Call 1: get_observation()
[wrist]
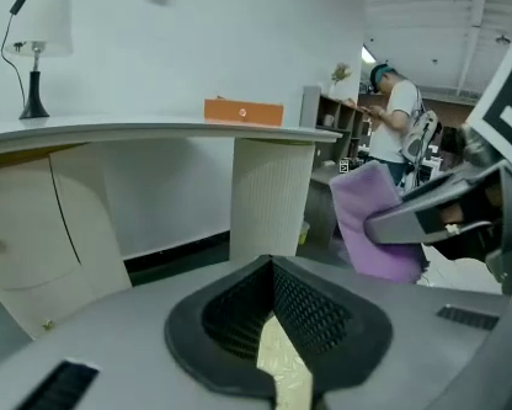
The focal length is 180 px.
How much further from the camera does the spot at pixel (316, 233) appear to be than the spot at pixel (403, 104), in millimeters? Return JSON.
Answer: {"value_mm": 498}
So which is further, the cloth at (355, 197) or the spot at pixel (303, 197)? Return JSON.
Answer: {"value": "spot at pixel (303, 197)"}
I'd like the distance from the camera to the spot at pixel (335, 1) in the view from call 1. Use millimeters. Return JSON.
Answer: {"value_mm": 887}
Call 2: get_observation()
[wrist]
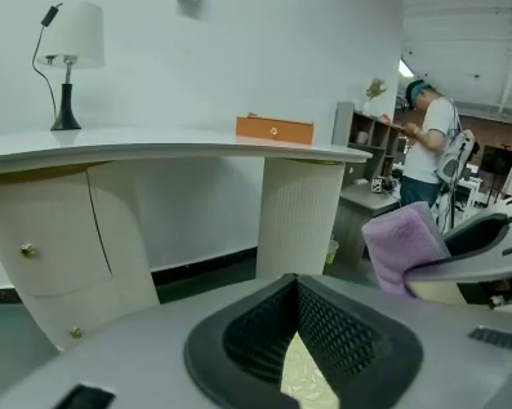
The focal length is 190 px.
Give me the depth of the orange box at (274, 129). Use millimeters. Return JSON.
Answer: {"value_mm": 547}
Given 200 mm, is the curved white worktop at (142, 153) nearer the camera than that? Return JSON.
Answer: {"value": false}
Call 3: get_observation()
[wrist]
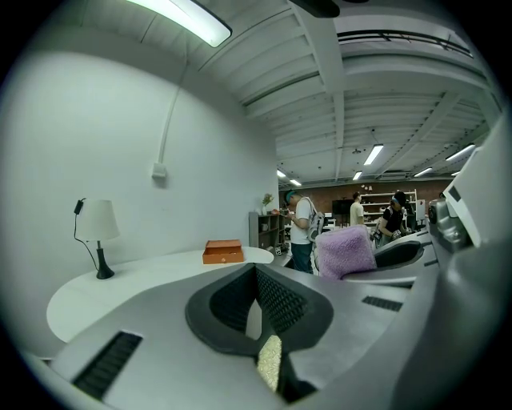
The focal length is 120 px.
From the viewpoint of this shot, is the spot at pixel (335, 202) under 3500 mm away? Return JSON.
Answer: {"value": false}
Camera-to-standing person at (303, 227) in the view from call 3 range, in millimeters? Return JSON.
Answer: {"value_mm": 1381}
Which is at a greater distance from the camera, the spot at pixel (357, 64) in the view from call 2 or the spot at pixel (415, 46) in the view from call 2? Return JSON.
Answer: {"value": "spot at pixel (415, 46) in the view from call 2"}
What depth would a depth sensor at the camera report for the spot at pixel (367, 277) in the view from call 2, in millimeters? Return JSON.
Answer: {"value_mm": 1084}
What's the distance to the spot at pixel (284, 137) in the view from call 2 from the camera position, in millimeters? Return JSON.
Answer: {"value_mm": 552}
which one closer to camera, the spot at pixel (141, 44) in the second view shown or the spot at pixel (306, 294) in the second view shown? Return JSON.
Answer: {"value": "spot at pixel (306, 294) in the second view shown"}
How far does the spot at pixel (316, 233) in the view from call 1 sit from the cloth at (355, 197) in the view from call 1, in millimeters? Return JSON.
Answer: {"value_mm": 1257}
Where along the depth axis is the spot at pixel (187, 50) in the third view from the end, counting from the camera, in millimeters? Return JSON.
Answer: {"value_mm": 609}
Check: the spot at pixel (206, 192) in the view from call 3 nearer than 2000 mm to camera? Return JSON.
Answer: {"value": true}
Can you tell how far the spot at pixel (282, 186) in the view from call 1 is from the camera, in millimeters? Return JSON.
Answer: {"value_mm": 561}
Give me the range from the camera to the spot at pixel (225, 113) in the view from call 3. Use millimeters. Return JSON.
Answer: {"value_mm": 1217}
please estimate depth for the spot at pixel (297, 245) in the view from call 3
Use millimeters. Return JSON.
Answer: {"value_mm": 1476}
